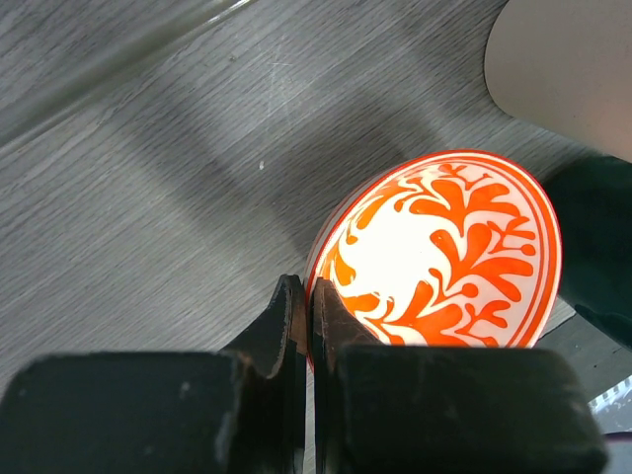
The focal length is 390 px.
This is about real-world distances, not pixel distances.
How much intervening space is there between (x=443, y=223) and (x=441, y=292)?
3.6cm

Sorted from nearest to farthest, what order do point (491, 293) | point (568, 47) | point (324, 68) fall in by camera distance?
point (568, 47) < point (324, 68) < point (491, 293)

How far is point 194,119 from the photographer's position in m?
0.16

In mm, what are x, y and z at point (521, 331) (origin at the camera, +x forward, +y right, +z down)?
(173, 92, 41)

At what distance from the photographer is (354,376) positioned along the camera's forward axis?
0.04 metres

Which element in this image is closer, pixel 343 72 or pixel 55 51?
pixel 55 51

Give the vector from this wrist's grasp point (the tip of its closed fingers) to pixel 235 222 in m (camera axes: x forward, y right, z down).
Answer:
(0.029, -0.034, -0.026)

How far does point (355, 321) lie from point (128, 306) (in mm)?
130

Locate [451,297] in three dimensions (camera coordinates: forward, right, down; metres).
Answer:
(0.194, 0.067, 0.029)

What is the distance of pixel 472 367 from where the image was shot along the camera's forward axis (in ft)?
0.11

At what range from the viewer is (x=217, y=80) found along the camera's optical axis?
0.15m

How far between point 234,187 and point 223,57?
5.2 centimetres

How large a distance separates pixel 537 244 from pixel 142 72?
0.569 feet

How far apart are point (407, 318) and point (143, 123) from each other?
149 mm

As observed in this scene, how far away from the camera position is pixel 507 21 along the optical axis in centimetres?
16.0

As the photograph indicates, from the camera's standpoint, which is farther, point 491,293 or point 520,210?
point 491,293

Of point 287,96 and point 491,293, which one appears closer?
point 287,96

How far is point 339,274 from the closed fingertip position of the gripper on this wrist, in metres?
0.03

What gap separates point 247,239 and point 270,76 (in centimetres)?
7.3

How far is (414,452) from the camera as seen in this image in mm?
29

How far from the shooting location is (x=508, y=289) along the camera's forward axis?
17.8 centimetres

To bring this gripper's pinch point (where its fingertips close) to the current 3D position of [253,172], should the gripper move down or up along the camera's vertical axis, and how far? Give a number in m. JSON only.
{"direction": "up", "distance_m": 0.048}

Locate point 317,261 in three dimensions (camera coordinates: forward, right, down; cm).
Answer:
(12.9, 0.0, 0.7)

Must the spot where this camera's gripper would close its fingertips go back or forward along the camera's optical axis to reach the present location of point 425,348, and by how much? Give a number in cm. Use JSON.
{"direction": "back", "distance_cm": 11.4}

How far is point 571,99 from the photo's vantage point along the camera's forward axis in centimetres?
13.1

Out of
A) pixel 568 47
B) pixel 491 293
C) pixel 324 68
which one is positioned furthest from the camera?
pixel 491 293

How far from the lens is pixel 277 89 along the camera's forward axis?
0.521ft
